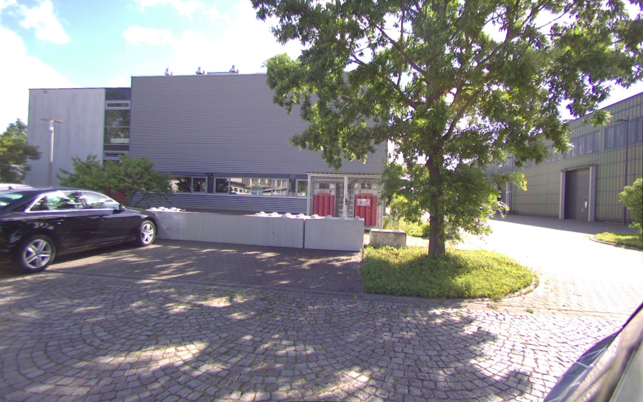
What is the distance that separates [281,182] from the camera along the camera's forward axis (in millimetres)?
25149

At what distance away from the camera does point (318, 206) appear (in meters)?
13.7

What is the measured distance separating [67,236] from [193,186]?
20.7 meters

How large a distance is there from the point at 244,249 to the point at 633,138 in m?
33.5

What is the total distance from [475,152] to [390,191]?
6.41ft

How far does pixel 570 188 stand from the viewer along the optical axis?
1395 inches

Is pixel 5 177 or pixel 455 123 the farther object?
pixel 5 177

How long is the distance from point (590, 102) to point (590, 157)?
1365 inches

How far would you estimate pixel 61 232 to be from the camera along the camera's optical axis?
20.1ft

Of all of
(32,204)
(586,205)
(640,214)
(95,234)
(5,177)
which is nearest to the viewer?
(32,204)

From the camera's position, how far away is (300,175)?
20228 millimetres

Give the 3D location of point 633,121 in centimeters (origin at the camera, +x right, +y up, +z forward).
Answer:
(2557, 591, 2690)

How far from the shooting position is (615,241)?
43.2ft

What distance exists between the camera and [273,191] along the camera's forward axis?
20813 mm

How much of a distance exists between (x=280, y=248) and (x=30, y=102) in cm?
2544

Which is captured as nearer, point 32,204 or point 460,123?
point 32,204

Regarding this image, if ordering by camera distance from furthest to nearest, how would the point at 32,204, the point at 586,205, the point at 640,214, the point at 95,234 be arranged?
1. the point at 586,205
2. the point at 640,214
3. the point at 95,234
4. the point at 32,204

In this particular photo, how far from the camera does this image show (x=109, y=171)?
16.0 metres

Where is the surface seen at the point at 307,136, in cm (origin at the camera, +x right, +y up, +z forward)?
(-26, 160, 910)

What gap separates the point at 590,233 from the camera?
17448 millimetres

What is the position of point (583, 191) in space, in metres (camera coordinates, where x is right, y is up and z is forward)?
(26.87, 0.60, 33.58)

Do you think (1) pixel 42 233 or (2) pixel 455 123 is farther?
(2) pixel 455 123

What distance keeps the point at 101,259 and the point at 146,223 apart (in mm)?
1707
